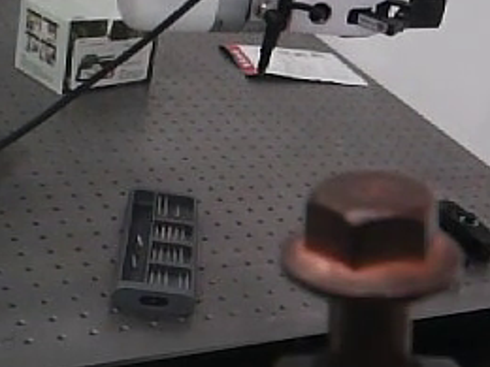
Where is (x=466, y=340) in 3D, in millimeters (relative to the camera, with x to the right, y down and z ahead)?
(221, 157, 913)

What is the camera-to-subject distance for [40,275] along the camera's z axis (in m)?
0.824

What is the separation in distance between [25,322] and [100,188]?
0.243m

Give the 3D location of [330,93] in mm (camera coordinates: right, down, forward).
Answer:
(127, -134, 1372)

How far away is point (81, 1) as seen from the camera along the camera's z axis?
1183mm

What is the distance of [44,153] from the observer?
102.4cm

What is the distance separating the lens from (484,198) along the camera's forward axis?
3.721ft

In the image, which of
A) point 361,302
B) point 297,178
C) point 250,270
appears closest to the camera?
point 361,302

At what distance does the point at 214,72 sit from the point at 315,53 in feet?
0.757

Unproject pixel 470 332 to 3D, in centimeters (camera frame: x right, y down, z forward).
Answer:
(22.4, 14.9, 91.0)

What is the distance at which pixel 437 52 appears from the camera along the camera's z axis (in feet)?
4.302

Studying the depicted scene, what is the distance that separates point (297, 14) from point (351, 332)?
75.3 centimetres

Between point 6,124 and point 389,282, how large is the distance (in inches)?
40.17

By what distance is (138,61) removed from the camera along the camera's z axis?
123.6 centimetres

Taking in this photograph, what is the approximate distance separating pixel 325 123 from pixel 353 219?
3.856ft

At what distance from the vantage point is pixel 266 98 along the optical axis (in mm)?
1298

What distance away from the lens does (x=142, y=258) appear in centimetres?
83.3

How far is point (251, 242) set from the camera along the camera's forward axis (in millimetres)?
939

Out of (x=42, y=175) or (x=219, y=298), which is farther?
(x=42, y=175)

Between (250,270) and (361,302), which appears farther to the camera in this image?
(250,270)

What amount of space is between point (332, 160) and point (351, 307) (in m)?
1.062

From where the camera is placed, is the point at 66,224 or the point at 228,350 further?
the point at 66,224

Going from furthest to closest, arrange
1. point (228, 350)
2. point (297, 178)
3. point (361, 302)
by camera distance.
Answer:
point (297, 178) → point (228, 350) → point (361, 302)
